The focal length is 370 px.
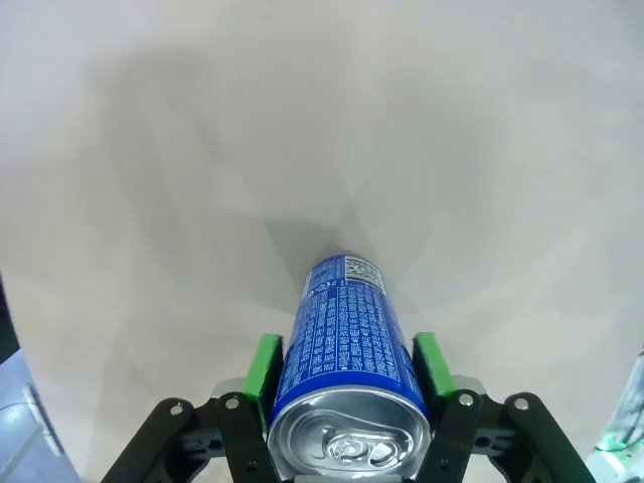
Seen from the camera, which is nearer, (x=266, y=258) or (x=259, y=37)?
(x=259, y=37)

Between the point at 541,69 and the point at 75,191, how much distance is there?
1.035 ft

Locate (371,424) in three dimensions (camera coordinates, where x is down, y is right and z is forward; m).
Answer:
(0.049, 0.014, 0.094)

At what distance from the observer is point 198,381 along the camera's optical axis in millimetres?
246

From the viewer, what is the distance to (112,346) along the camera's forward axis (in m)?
0.239

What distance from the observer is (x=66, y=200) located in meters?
0.206

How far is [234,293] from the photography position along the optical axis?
8.86 inches

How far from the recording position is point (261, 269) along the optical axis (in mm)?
220

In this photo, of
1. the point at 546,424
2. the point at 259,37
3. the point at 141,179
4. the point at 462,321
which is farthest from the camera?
the point at 462,321

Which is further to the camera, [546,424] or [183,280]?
[183,280]

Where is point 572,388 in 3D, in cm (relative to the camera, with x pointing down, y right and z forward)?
(12.7, 22.8, 25.8)

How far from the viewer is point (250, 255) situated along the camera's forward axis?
0.714ft

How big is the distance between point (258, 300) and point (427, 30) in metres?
0.194

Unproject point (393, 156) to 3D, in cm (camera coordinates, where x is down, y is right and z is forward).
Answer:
(-5.2, 4.2, 20.1)

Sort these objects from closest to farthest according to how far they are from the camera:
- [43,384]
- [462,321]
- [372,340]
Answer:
1. [372,340]
2. [462,321]
3. [43,384]

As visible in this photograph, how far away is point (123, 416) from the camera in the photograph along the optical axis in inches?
10.22

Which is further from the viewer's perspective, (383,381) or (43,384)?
(43,384)

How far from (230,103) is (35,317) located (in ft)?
0.770

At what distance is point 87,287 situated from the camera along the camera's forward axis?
0.736 ft

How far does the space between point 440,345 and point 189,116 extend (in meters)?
0.219

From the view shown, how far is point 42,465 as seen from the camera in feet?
4.814

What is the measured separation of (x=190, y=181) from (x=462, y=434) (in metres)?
0.189

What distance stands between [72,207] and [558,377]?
0.400m
